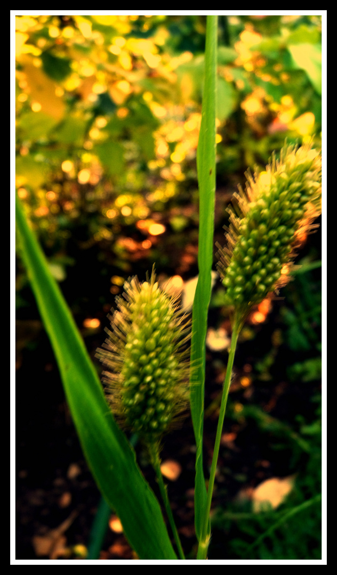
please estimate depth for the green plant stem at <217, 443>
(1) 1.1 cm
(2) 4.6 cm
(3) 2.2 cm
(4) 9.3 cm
(4) 9.3 cm
